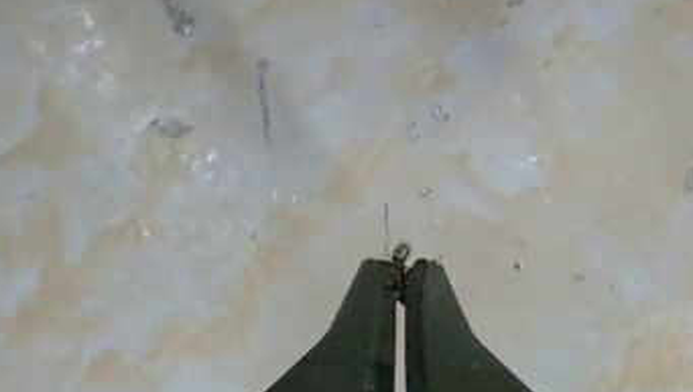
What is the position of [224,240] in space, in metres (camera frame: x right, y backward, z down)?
(-0.028, -0.204, 0.010)

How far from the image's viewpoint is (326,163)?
19.3cm

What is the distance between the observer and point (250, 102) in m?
0.187

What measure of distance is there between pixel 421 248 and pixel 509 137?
0.111 ft

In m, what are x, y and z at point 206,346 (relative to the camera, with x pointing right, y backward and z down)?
(-0.034, -0.219, 0.037)

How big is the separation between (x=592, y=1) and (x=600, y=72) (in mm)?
15

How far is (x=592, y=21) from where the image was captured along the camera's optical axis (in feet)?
0.571

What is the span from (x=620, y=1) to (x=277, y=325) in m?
0.109

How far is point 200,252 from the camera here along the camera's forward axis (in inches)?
8.11

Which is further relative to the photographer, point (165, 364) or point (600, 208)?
point (165, 364)

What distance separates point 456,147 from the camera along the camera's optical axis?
0.621 feet

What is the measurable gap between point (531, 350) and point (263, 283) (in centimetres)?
6.8

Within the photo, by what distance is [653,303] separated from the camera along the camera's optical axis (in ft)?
0.678

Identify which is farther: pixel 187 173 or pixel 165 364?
pixel 165 364

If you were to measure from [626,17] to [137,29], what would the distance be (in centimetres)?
9.9

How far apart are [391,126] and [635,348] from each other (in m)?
0.085

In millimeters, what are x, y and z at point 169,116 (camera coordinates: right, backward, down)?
(-37, -189, -17)

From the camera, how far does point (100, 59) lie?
0.184 m

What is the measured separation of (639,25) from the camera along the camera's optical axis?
0.570 feet

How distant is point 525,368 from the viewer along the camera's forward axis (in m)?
0.218
